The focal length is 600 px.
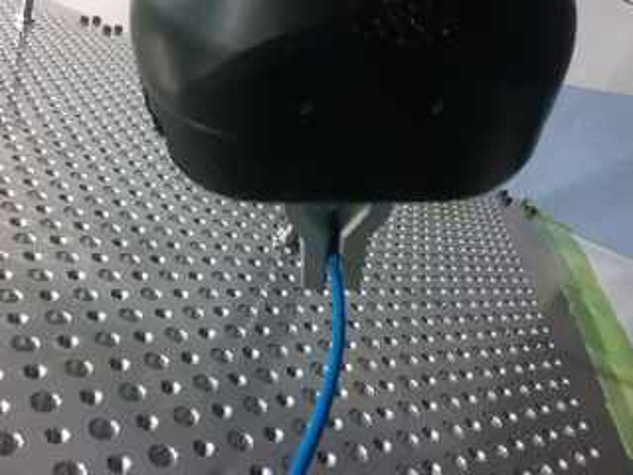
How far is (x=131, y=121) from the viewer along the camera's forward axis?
448 millimetres

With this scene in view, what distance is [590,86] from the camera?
1.23m

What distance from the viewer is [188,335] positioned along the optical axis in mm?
240

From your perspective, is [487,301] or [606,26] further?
[606,26]

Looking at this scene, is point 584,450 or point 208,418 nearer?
point 208,418

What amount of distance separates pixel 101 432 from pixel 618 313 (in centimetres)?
43.2

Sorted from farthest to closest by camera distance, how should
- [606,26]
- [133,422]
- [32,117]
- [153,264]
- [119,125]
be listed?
[606,26], [119,125], [32,117], [153,264], [133,422]

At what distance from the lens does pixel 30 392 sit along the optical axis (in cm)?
18.2

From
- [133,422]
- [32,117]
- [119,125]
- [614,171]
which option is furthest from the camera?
[614,171]

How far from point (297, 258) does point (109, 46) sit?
418 mm

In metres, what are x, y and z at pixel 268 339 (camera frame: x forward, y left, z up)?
(0.261, 0.021, -0.045)

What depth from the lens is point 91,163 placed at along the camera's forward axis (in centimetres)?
35.4

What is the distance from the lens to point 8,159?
1.038 ft

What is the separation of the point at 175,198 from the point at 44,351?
0.545 ft

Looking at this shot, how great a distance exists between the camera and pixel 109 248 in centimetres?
27.7

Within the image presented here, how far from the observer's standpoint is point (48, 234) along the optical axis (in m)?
0.27

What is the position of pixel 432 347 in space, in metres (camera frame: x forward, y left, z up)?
(0.312, -0.059, -0.057)

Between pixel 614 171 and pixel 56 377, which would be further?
pixel 614 171

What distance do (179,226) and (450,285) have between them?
18.3 cm

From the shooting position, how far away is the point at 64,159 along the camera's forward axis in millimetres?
343

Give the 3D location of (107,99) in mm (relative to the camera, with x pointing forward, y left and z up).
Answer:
(473, 165, 109)

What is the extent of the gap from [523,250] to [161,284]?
1.223ft

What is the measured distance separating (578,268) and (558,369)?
0.784ft
